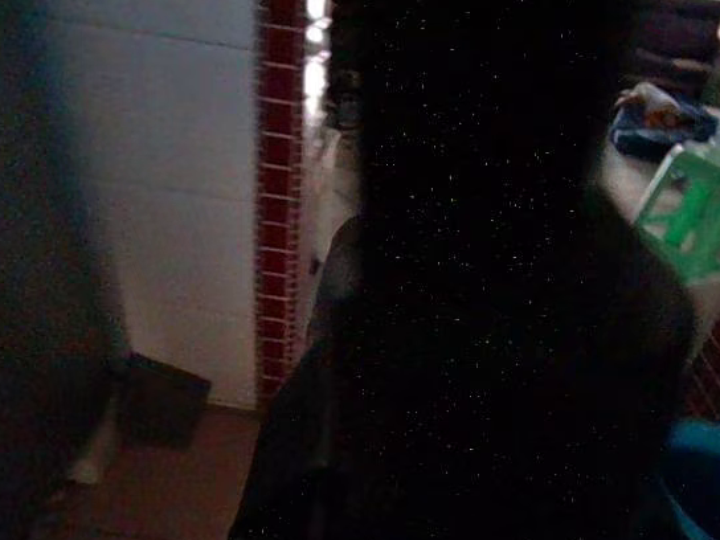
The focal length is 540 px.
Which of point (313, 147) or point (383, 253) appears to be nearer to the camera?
point (383, 253)

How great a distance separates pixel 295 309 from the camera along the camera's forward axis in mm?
911

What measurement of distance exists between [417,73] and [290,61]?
0.693 meters

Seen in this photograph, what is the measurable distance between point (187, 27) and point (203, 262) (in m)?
0.354

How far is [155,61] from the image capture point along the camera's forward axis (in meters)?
0.724

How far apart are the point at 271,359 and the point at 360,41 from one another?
0.944 m

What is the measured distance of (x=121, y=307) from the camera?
0.958 m

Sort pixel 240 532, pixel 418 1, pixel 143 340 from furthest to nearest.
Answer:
pixel 143 340 > pixel 240 532 > pixel 418 1

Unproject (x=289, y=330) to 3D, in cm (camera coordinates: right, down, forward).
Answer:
(-11.9, 10.3, 92.9)

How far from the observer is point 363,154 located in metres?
0.061

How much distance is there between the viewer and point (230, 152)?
2.548ft

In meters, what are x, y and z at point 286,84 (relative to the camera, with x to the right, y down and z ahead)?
(-0.096, -0.244, 0.712)

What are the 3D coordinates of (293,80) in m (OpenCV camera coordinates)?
(-0.087, -0.247, 0.708)

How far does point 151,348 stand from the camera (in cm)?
100.2

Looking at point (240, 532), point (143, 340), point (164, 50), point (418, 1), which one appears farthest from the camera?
point (143, 340)

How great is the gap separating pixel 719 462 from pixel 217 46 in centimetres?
97.1

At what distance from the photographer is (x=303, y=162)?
2.546 feet

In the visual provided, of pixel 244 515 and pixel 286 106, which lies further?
pixel 286 106

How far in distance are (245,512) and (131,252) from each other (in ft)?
2.929

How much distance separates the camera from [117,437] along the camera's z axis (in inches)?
38.34

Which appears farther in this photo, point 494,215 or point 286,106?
point 286,106

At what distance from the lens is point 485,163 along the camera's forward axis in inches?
2.26
